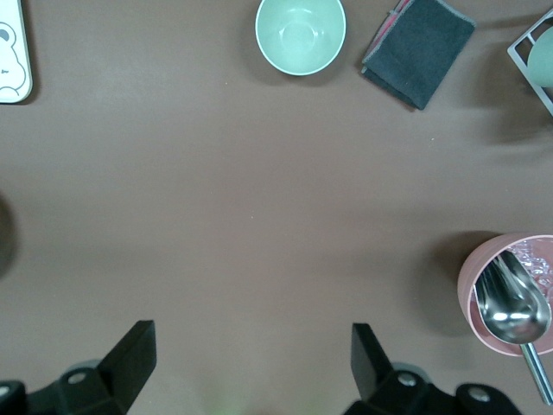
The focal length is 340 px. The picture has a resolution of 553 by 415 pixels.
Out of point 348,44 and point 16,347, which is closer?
point 348,44

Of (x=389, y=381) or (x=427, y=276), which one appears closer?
(x=389, y=381)

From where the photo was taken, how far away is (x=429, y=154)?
53.0 centimetres

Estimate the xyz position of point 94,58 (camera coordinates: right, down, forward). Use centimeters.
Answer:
(-27.3, -22.3, 49.2)

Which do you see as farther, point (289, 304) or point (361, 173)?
point (289, 304)

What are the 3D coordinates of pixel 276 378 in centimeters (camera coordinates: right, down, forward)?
(-0.3, 31.6, 62.1)

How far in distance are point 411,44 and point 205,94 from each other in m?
0.310

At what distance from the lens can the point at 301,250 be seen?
22.21 inches

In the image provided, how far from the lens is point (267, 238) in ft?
1.832

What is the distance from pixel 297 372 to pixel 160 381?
257mm

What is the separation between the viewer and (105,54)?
49.1 cm

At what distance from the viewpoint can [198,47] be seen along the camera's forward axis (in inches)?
19.30

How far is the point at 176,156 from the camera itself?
1.725ft

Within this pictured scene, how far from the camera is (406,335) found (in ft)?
1.981

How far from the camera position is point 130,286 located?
575 mm

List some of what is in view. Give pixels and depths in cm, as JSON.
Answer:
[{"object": "metal scoop", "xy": [509, 308], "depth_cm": 51.6}]

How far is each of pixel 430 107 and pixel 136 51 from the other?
45.3cm

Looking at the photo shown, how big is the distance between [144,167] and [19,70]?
0.728 ft
